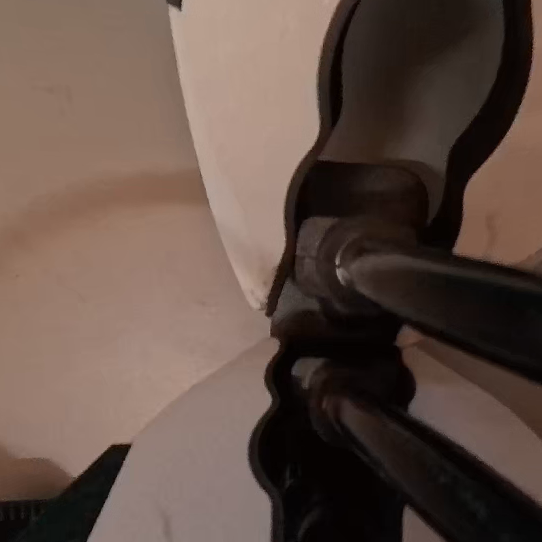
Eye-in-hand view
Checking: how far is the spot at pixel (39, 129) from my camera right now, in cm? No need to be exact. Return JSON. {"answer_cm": 18}
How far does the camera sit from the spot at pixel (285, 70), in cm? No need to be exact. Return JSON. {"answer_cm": 9}
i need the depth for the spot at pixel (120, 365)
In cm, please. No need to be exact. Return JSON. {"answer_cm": 18}
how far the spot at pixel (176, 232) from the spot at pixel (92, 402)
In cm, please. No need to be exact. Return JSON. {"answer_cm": 6}
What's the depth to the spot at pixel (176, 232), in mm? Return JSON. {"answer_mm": 173}
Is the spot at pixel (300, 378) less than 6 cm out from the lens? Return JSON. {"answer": false}
